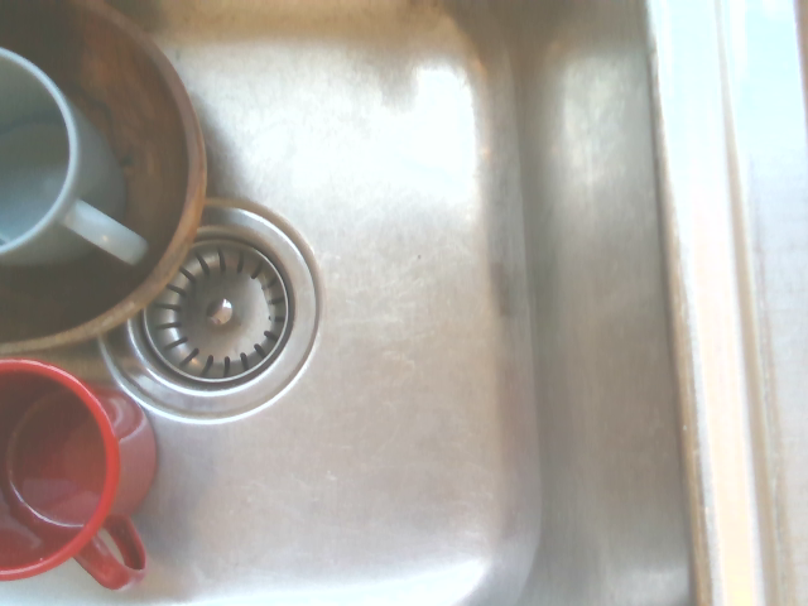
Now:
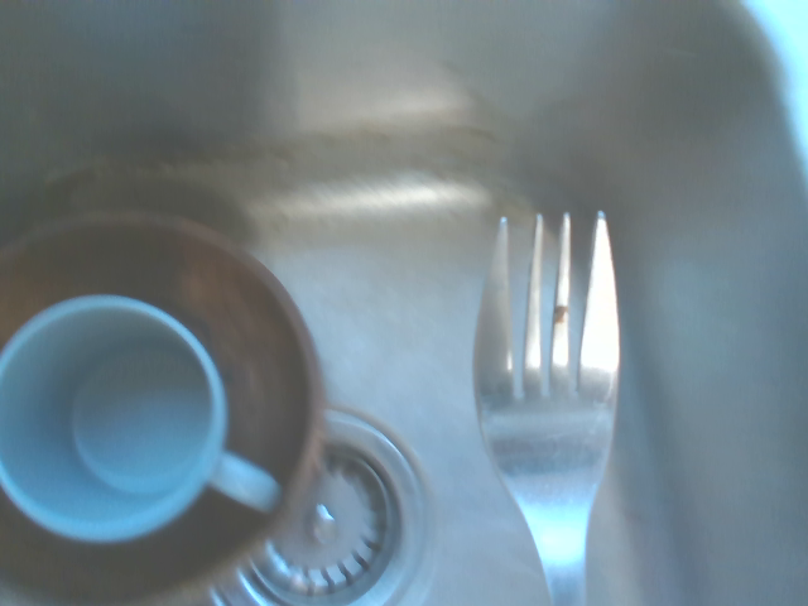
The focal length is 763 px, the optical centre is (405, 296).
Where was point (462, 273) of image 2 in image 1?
[370, 73]
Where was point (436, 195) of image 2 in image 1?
out of view
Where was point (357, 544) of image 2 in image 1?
[247, 328]
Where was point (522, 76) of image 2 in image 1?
out of view
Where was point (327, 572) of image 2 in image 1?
[216, 351]
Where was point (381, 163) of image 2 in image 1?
out of view
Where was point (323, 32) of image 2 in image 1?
out of view
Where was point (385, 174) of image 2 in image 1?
out of view
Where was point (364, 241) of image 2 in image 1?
[272, 35]
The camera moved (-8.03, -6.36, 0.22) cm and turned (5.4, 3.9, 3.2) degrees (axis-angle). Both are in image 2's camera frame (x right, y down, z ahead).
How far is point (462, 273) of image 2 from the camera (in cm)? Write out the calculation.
Match in image 1: (370, 73)
Lens distortion: small
Corrected for the turn = (370, 73) rotated by (-5.4, -3.9, -3.2) degrees = (309, 152)
Disparity in x = 309 - 462 = -153 px
Pixels from centre = 309 - 405 = -96 px
Depth = (focal length * move right - pixels from centre * move ahead) / disparity = (763 * (-8.03) - (-96) * 0.22) / (-153) = (-6126.89 - (-21.12)) / (-153) = -6105.77 / (-153) = 39.9 cm
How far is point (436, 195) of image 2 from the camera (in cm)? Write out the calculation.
Match in image 1: out of view, so can't triangulate
Depth by eye: about 40.3 cm
